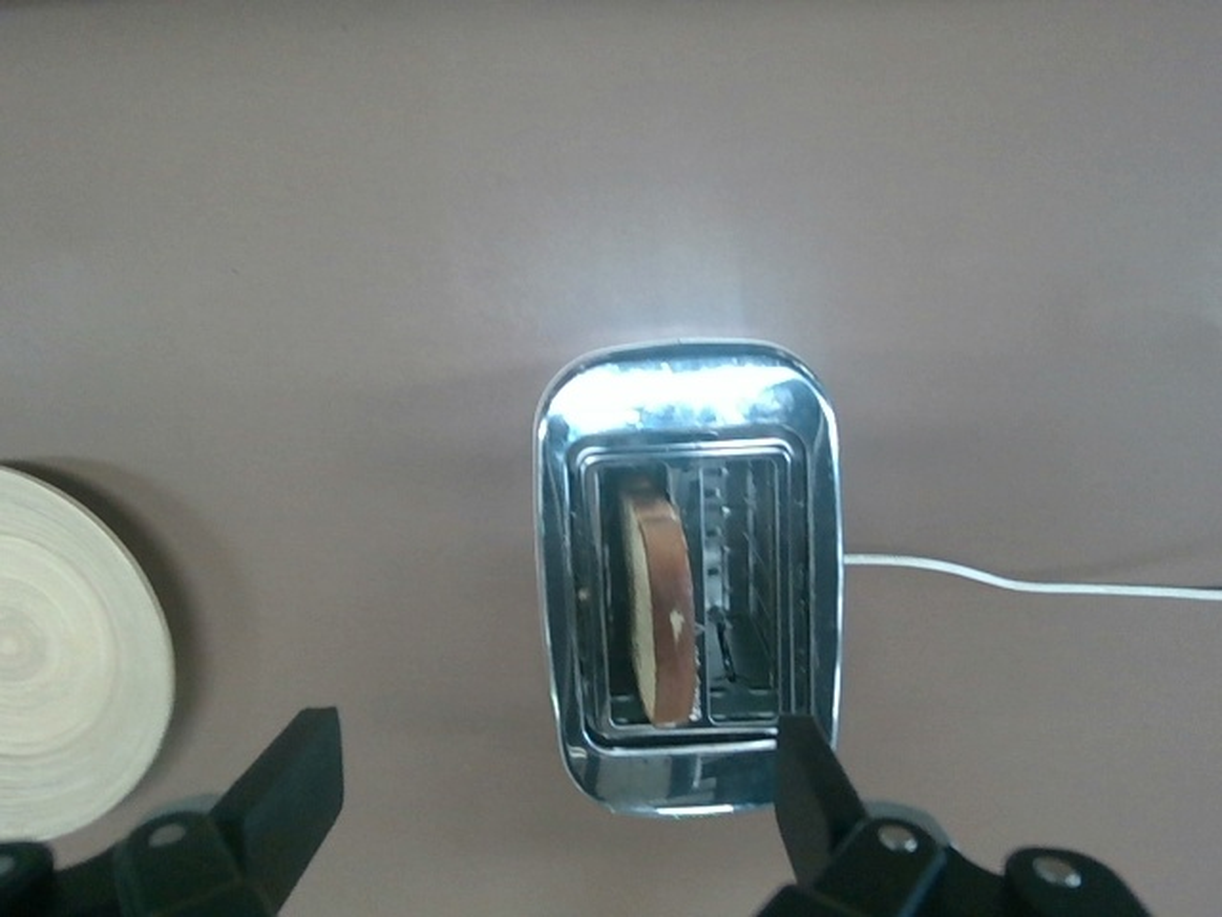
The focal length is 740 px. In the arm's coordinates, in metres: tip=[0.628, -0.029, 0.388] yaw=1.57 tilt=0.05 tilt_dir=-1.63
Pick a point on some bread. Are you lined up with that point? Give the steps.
Bread: at (655, 545)
Going straight down, the gripper lands at: (611, 529)
Offset right in the picture: about 0.022 m
Offset up in the picture: about 0.002 m
Picture right, in the arm's axes = (cos(yaw), sin(yaw)) = (cos(1.57), sin(1.57)) = (0.001, 1.000)
Picture up, in the arm's axes = (-sin(yaw), cos(yaw)) = (-1.000, 0.001)
Move = offset right * picture right + offset up * picture up = 0.022 * (0.001, 1.000) + 0.002 * (-1.000, 0.001) = (-0.002, 0.022) m
New position = tip + move = (0.628, -0.029) + (-0.002, 0.022) = (0.626, -0.007) m
Distance to move = sqrt((-0.002)^2 + 0.022^2) = 0.022 m
Lined up (within 0.02 m)? 0.022 >= 0.02, so no
